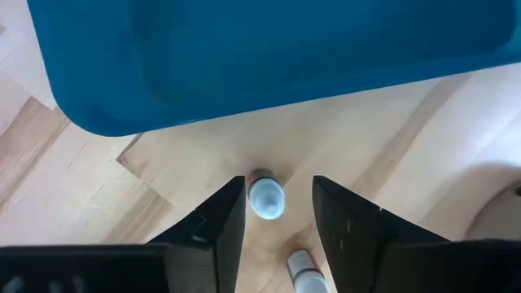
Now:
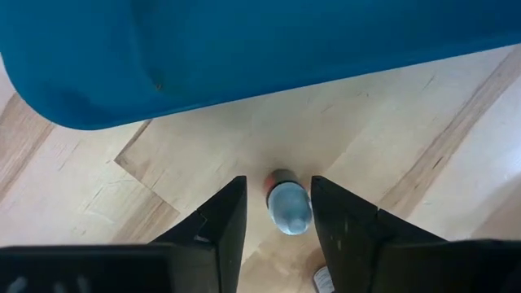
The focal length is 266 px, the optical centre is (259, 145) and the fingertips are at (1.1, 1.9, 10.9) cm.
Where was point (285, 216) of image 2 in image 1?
[263, 205]
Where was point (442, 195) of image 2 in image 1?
[394, 190]
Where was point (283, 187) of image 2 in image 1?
[262, 182]
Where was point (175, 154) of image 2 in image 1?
[170, 155]
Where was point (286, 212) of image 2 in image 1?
[264, 201]
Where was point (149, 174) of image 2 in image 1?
[146, 172]
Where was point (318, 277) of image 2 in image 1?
[291, 259]
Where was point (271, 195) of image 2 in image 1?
[252, 189]
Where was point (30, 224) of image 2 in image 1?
[38, 216]
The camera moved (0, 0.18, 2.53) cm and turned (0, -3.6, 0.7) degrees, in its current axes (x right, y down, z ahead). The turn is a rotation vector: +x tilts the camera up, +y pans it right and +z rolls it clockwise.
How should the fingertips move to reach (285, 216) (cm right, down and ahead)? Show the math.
In image 1: (263, 205)
Lens distortion: small
Corrected for the turn = (263, 205) rotated by (0, 3.6, -0.7) degrees = (280, 205)
Shift in y = 205 - 216 = -11 px
Pixels from centre = 205 - 145 = 60 px
Depth = (focal length · move down - pixels from centre · move ahead) / shift = (266 · 0.18 - 60 · 2.53) / (-11) = (47.88 - 151.8) / (-11) = -103.92 / (-11) = 9.4 cm
Right of the camera = (x - centre x) · depth / focal length = (285 - 259) · 9.4 / 266 = 0.9 cm
Down from the camera = (y - centre y) · depth / focal length = (216 - 145) · 9.4 / 266 = 2.5 cm
From the fingertips = (right, down, depth) - fingertips = (0.9, 2.5, 9.4) - (1.1, 1.9, 10.9) = (-0.2, 0.6, -1.5) cm
Would the fingertips close on that exact spot? yes
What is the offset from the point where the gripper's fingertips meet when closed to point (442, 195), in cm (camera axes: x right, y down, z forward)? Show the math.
In image 1: (394, 190)
Lens distortion: small
Corrected for the turn = (394, 190) rotated by (0, 3.6, -0.7) degrees = (416, 190)
Shift in x = 416 - 442 = -26 px
Pixels from centre = 416 - 259 = 157 px
Depth = (focal length · move right - pixels from centre · move ahead) / shift = (266 · 0 - 157 · 2.53) / (-26) = (0 - 397.21) / (-26) = -397.21 / (-26) = 15.3 cm
Right of the camera ≈ 10.7 cm
Down from the camera ≈ 2.9 cm
From the fingertips = (right, down, depth) - fingertips = (10.7, 2.9, 15.3) - (1.1, 1.9, 10.9) = (9.6, 1.0, 4.4) cm
Would the fingertips close on that exact spot? no
